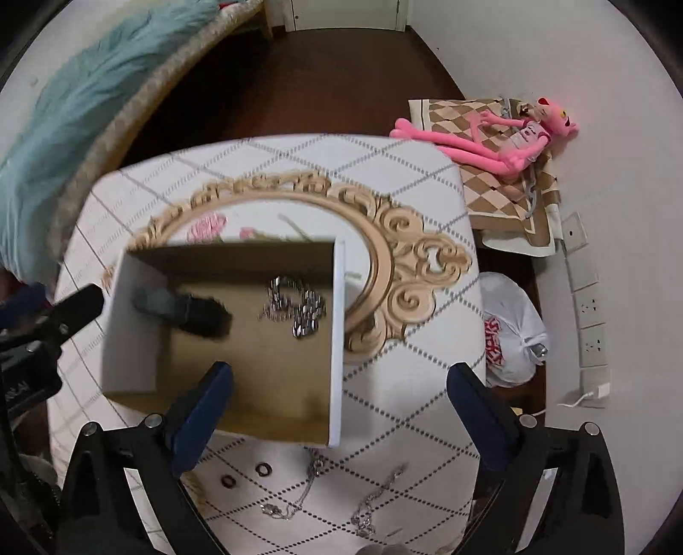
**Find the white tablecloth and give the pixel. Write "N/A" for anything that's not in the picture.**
(418, 384)

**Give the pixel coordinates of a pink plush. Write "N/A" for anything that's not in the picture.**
(491, 137)

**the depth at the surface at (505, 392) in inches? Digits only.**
22.3

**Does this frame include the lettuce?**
No

